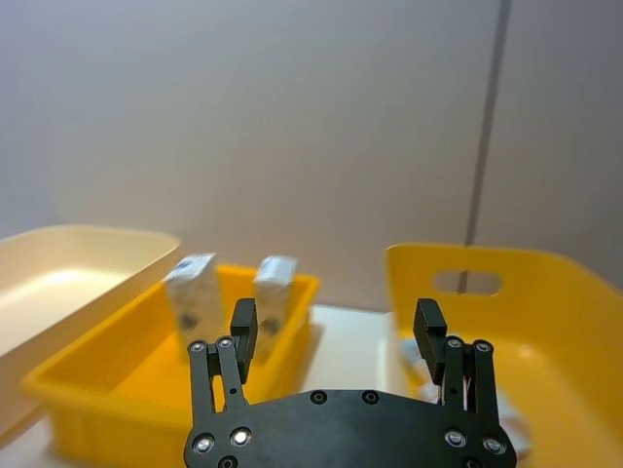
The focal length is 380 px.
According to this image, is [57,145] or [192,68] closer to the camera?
[192,68]

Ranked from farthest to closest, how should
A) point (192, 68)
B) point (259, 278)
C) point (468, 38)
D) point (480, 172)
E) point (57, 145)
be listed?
point (57, 145) → point (192, 68) → point (480, 172) → point (468, 38) → point (259, 278)

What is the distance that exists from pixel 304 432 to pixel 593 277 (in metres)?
0.378

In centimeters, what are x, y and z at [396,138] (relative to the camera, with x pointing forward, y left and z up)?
(45.4, -9.9, 11.3)

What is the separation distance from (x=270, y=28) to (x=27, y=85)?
0.371 meters

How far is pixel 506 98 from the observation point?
415 millimetres

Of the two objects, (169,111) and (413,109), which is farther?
(169,111)

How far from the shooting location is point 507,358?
0.431 metres

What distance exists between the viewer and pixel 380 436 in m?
0.107

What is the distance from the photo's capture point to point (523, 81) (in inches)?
15.99

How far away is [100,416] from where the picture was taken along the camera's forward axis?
252 millimetres

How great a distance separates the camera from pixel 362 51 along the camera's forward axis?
0.432 meters

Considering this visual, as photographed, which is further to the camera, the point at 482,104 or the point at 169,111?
the point at 169,111

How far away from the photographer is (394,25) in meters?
0.417

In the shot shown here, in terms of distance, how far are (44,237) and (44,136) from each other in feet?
0.500

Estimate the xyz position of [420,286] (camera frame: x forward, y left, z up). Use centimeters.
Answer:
(45.3, -12.7, -6.2)

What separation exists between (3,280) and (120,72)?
0.331m

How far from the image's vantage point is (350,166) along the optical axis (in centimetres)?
47.6

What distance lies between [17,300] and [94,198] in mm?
175

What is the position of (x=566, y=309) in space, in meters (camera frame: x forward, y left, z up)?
(0.399, -0.266, -0.079)

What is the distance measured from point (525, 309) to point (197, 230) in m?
0.440

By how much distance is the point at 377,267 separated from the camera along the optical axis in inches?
20.11

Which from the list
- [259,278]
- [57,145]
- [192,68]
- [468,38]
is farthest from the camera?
[57,145]
